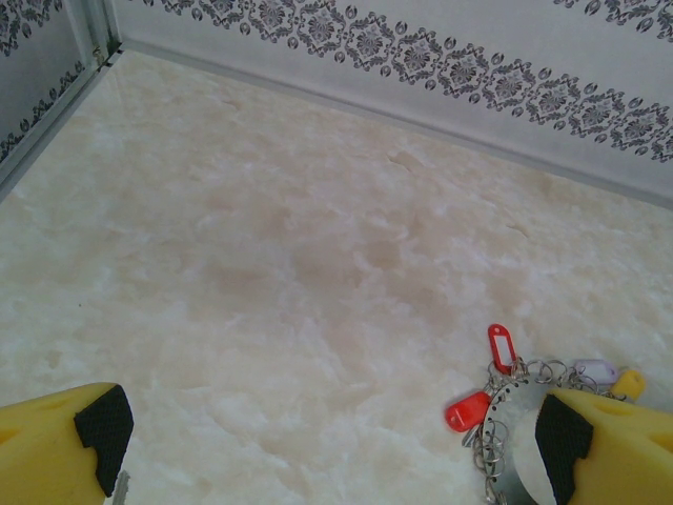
how far is the red tag at <498, 336> off the gripper centerline, left or right, in mm?
right by 160 mm
At what distance from the camera does the red tag at <498, 336> appear, in mm?
about 395 mm
